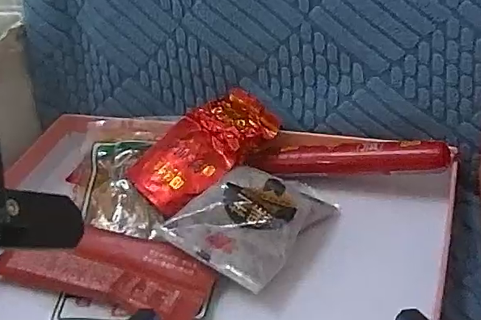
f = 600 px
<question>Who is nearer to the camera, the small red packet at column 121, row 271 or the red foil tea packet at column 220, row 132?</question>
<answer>small red packet</answer>
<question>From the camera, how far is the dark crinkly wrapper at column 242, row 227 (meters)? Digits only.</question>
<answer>0.323</answer>
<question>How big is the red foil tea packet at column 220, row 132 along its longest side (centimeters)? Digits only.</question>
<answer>9.7</answer>
